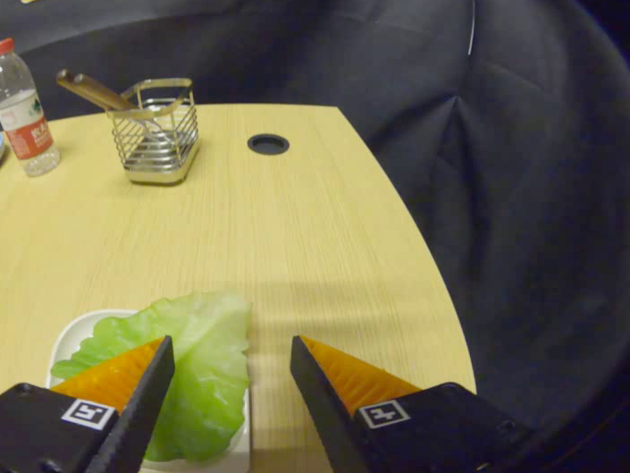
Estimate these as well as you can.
Q: The spot at pixel (62,336) is how far from the spot at pixel (323,400)? (Unit: centimetres) Tell me briefly.
A: ~19.2cm
Q: Out of the spot at pixel (436,246) and the spot at pixel (67,198), which one is the farther away? Tell me briefly.
A: The spot at pixel (436,246) is the farther one.
Q: Now find how far the spot at pixel (18,308) is from the spot at pixel (411,37). (Unit: centimetres) Tell me briefly.
A: About 84.6cm, straight-line.
Q: Okay, how far behind the spot at pixel (62,336) does the spot at pixel (411,37) sit? (Unit: centimetres) Tell me briefly.
A: I'd say 33.4cm.
Q: Quick one: the spot at pixel (323,400) nearer the lens than the spot at pixel (18,308)?
A: Yes.
